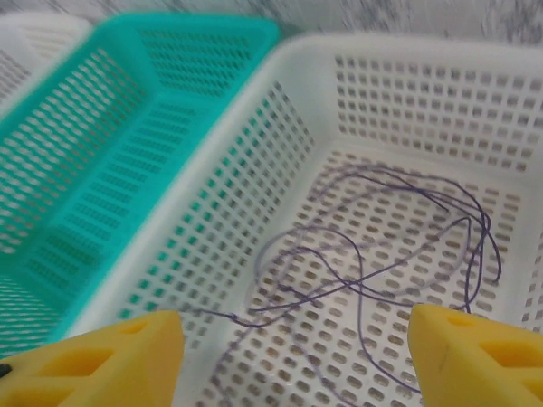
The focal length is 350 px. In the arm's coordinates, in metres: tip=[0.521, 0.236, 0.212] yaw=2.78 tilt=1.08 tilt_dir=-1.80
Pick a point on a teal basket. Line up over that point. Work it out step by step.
Teal basket: pixel (101, 137)
Where the gripper would land: (361, 395)
Offset right in the image ≈ -0.288 m
Offset up in the image ≈ 0.291 m
Image right, in the arm's axes = (cos(yaw), sin(yaw)) = (cos(2.78), sin(2.78)) = (-0.935, 0.354)
Image up, in the arm's axes = (-sin(yaw), cos(yaw)) = (-0.354, -0.935)
Move = offset right · image right + offset up · image up = -0.288 · (-0.935, 0.354) + 0.291 · (-0.354, -0.935) = (0.166, -0.374) m
New position = tip + move = (0.521, 0.236) + (0.166, -0.374) = (0.687, -0.138) m
Distance to move = √(0.166² + (-0.374)²) = 0.409 m
Lined up before the move (within 0.02 m)? 0.409 ≥ 0.02, so no
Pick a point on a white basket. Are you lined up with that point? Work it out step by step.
White basket: pixel (480, 115)
Where the gripper would land: (361, 395)
Offset right in the image ≈ 0.119 m
Offset up in the image ≈ 0.179 m
Image right, in the arm's axes = (cos(yaw), sin(yaw)) = (cos(2.78), sin(2.78)) = (-0.935, 0.354)
Image up, in the arm's axes = (-sin(yaw), cos(yaw)) = (-0.354, -0.935)
Move = offset right · image right + offset up · image up = 0.119 · (-0.935, 0.354) + 0.179 · (-0.354, -0.935) = (-0.175, -0.125) m
New position = tip + move = (0.521, 0.236) + (-0.175, -0.125) = (0.346, 0.111) m
Distance to move = √((-0.175)² + (-0.125)²) = 0.215 m
Lined up (within 0.02 m)? 0.215 ≥ 0.02, so no
